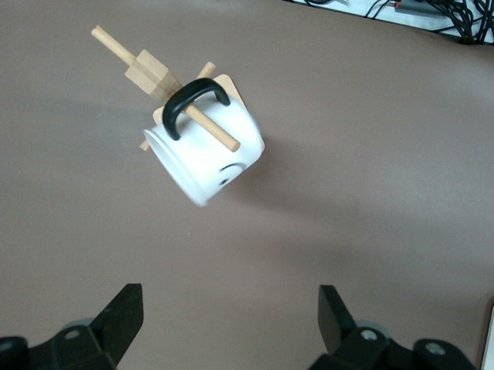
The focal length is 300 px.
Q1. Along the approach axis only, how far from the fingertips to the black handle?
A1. About 87 millimetres along the axis.

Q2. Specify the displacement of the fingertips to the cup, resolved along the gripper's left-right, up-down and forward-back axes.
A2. Move 37 millimetres to the left, 75 millimetres up and 124 millimetres forward.

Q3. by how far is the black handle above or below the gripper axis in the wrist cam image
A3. Roughly 135 millimetres up.

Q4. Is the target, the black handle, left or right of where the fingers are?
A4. Easy: left.

